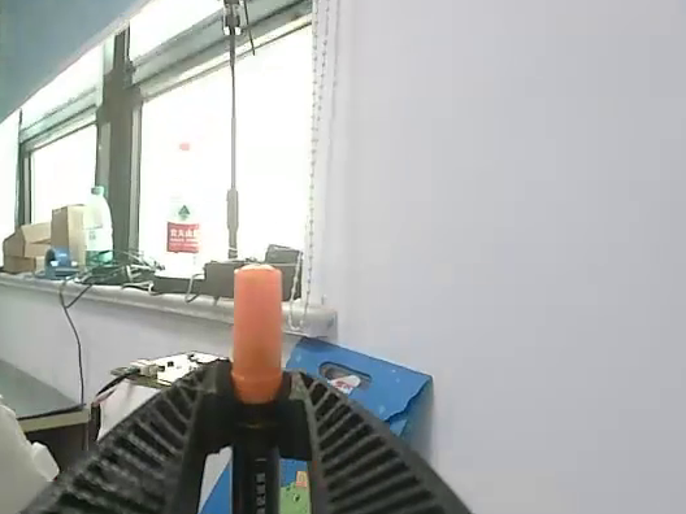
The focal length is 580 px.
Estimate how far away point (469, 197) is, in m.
0.552
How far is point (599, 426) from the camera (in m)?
0.456
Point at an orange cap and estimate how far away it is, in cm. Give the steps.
Location: (257, 316)
Edge pixels: (256, 265), (256, 403)
Span in the image = 403 - 265 = 138 px
Real span: about 2.7 cm
Depth = focal length * real span / span in the image = 580 * 2.7 / 138 = 11.3 cm
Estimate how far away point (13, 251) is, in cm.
154.7
